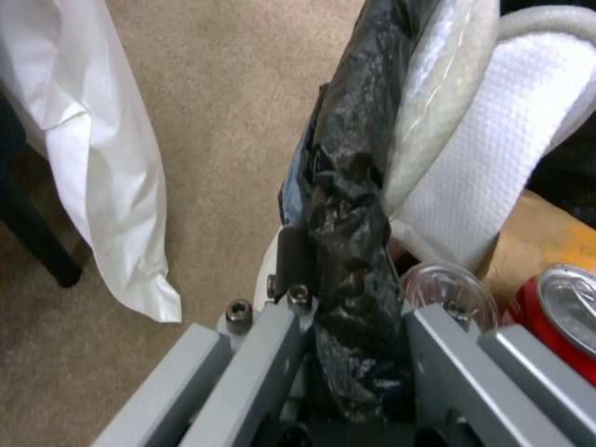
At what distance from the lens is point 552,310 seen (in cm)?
13.5

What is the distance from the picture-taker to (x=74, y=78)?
230 mm

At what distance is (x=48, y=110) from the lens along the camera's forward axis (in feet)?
0.771

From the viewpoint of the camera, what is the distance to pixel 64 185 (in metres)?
0.264

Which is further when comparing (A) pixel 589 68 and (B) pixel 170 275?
(B) pixel 170 275

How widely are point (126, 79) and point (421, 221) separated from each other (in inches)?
11.25

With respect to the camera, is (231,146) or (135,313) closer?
(135,313)

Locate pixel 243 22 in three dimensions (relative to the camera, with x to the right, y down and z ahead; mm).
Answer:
(-115, -327, 662)

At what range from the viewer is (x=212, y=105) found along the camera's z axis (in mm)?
553

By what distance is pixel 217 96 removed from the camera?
56.5cm

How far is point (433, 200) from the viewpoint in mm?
188

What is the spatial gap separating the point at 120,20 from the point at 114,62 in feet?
1.365

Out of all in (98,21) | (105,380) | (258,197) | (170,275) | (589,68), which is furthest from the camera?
(258,197)

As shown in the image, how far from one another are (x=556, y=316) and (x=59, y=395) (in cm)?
45.1

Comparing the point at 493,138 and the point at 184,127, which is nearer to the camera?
the point at 493,138

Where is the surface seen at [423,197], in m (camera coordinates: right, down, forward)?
(0.080, -0.011, 0.191)

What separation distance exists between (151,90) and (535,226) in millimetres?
567

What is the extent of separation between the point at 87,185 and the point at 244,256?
0.733ft

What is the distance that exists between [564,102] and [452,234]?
73mm

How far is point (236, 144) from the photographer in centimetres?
53.1

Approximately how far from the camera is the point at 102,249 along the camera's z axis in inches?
11.68

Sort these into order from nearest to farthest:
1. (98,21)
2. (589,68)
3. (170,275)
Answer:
(589,68) → (98,21) → (170,275)

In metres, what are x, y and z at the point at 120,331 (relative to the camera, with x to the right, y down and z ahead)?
(-0.220, 0.104, 0.378)
